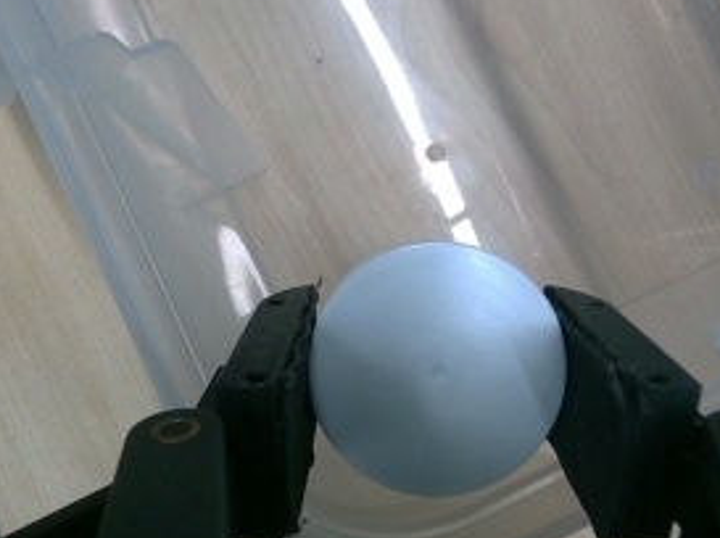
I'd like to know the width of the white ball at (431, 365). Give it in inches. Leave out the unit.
1.5
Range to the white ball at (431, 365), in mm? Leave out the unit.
85
